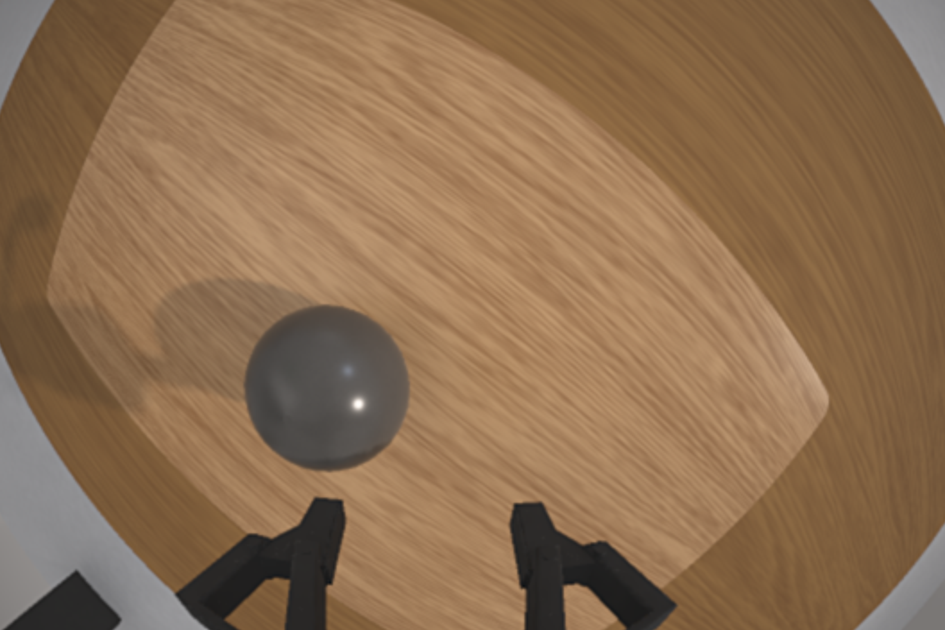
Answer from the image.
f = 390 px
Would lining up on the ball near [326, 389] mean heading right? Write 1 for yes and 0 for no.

0

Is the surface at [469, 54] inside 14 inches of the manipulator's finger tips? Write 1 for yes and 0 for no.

1

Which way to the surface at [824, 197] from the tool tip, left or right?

Right.

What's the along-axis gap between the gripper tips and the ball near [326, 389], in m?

~0.02 meters.

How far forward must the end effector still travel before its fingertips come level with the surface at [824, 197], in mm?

~67 millimeters.

